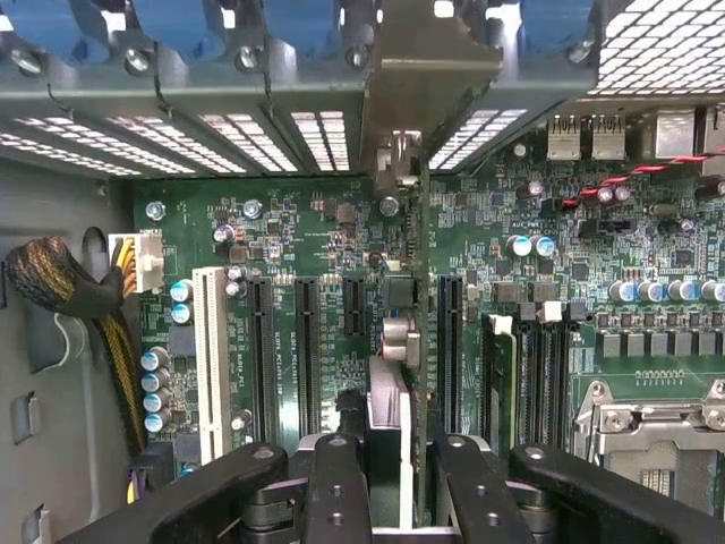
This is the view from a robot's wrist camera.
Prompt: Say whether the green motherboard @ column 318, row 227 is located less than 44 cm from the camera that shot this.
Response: yes

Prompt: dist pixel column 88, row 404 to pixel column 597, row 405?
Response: The direct distance between pixel column 88, row 404 and pixel column 597, row 405 works out to 21.2 cm.

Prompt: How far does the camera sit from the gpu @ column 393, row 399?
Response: The range from the camera to the gpu @ column 393, row 399 is 12.7 cm.

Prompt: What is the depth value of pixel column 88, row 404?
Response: The camera's distance to pixel column 88, row 404 comes out to 17.1 cm.

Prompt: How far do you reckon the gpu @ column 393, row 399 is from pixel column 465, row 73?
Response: The distance of the gpu @ column 393, row 399 from pixel column 465, row 73 is about 8.6 cm.

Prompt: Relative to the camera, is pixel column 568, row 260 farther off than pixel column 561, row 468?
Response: yes

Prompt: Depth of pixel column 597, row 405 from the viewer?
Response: Looking through the camera, pixel column 597, row 405 is about 19.7 cm away.

